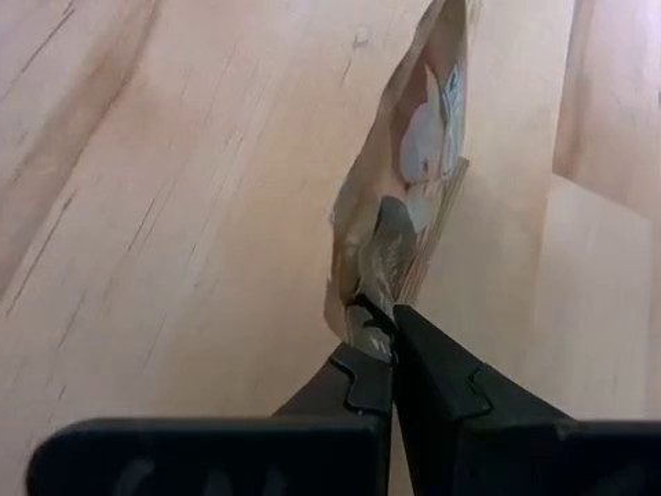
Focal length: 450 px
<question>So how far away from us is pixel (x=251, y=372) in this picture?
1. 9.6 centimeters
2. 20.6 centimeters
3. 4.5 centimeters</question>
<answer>1</answer>
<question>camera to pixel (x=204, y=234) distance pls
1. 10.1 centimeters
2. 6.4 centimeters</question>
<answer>1</answer>
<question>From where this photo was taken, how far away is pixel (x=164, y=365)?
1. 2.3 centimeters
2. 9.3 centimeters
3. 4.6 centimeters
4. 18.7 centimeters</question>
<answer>2</answer>
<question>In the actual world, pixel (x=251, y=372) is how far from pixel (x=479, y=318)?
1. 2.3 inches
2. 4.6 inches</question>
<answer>1</answer>
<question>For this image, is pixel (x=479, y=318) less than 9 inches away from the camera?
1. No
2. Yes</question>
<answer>2</answer>
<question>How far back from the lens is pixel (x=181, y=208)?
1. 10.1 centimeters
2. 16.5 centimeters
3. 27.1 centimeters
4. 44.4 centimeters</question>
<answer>1</answer>
